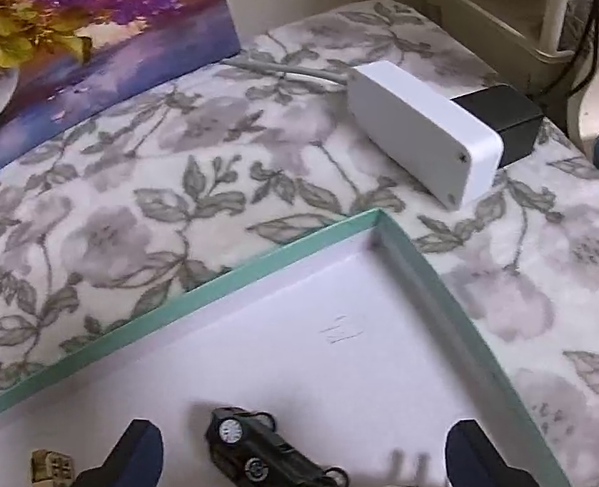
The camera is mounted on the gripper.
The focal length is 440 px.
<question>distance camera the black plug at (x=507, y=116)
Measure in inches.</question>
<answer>About 9.8 inches.</answer>
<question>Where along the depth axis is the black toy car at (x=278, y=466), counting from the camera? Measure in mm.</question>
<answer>I'd estimate 155 millimetres.</answer>
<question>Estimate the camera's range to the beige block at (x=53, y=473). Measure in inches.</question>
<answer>I'd estimate 6.9 inches.</answer>
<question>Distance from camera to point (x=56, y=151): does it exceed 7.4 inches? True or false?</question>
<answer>True.</answer>
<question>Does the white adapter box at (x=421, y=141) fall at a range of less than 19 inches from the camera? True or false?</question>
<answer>True.</answer>
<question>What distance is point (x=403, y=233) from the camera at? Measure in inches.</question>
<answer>Maybe 8.4 inches.</answer>
